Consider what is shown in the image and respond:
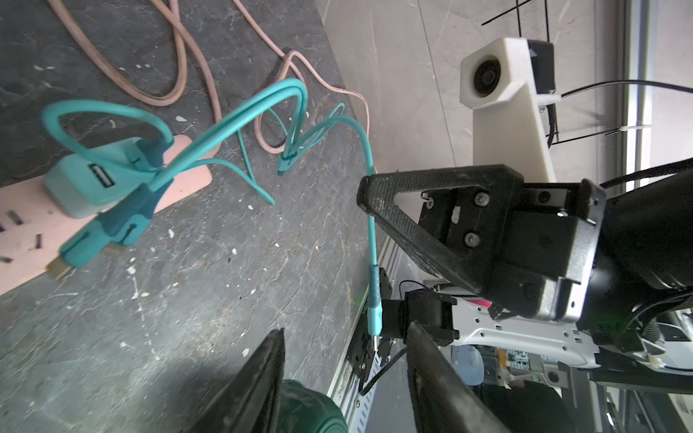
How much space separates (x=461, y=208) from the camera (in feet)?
0.434

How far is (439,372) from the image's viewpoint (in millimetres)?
66

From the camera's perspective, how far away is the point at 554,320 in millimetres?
109

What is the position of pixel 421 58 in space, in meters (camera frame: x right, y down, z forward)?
(0.162, -0.296, 0.517)

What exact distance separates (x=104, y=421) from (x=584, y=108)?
2.452 feet

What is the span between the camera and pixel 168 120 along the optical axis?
0.722 feet

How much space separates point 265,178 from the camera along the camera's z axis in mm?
306

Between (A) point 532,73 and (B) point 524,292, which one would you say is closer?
(B) point 524,292

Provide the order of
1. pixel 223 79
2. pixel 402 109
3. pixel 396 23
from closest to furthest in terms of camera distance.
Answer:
1. pixel 223 79
2. pixel 396 23
3. pixel 402 109

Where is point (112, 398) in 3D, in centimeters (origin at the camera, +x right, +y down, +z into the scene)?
(-15.8, 12.1, 16.4)

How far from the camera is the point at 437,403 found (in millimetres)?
62

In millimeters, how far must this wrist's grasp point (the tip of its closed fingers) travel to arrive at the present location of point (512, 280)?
83

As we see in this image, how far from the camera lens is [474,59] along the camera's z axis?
14.8 cm

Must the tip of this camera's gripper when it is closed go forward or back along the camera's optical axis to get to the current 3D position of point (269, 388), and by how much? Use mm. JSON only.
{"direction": "back", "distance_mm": 20}

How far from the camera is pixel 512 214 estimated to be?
0.125 m

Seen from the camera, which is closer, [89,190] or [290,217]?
[89,190]

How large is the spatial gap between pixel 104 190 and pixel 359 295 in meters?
0.401

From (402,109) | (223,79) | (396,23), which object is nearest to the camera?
(223,79)

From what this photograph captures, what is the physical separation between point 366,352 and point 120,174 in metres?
0.416

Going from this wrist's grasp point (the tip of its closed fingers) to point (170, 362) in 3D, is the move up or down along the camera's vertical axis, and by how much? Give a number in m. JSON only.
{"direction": "down", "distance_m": 0.066}

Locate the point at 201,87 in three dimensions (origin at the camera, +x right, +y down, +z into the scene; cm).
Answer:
(-14.9, -11.6, 25.1)

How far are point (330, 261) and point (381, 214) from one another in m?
0.300

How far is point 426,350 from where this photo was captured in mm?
75

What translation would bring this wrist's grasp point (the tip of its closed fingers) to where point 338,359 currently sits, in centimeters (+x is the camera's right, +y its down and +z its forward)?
(-1.2, 17.0, 27.9)

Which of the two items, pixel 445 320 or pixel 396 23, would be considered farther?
pixel 396 23

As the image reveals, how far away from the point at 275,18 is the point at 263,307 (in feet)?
1.278

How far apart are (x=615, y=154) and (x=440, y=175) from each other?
24.00 inches
